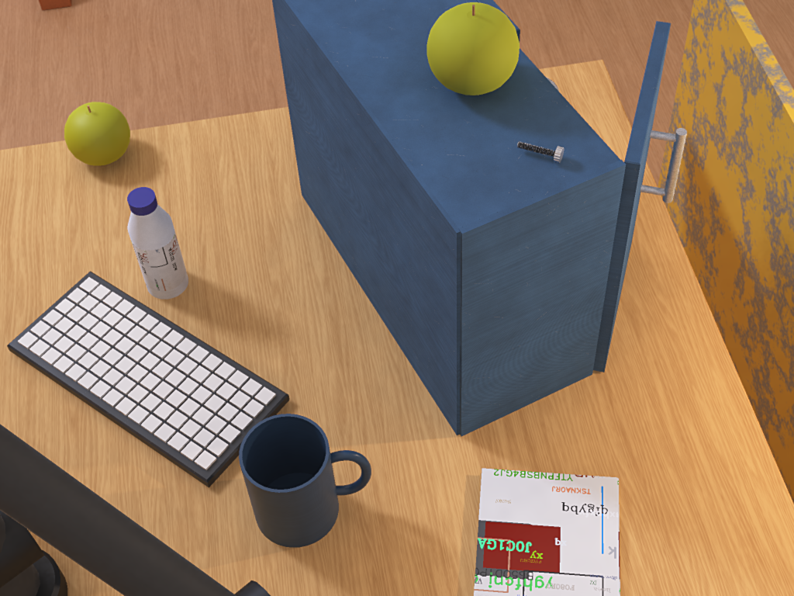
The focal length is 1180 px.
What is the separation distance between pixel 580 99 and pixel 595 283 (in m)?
0.470

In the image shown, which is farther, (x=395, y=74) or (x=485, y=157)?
(x=395, y=74)

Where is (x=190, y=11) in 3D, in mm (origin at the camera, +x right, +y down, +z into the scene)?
(-466, -647, 2663)

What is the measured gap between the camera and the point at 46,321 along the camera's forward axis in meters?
1.329

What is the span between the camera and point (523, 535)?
3.775ft

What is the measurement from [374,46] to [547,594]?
1.786ft

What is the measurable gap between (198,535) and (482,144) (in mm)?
480

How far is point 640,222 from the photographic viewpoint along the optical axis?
4.606 feet

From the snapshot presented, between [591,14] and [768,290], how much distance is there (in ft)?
4.261

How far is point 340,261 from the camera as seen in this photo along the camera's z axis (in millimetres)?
1386

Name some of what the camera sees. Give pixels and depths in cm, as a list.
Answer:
- keyboard [149, 376]: 127.5 cm
- mug [291, 465]: 119.6 cm

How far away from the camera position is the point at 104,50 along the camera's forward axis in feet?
8.506

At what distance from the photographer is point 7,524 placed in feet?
3.388

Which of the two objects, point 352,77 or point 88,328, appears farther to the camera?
point 88,328

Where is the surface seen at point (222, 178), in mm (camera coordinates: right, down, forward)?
(-219, -150, 1477)

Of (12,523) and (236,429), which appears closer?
(12,523)

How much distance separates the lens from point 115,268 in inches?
54.82

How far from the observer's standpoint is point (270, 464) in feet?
3.871
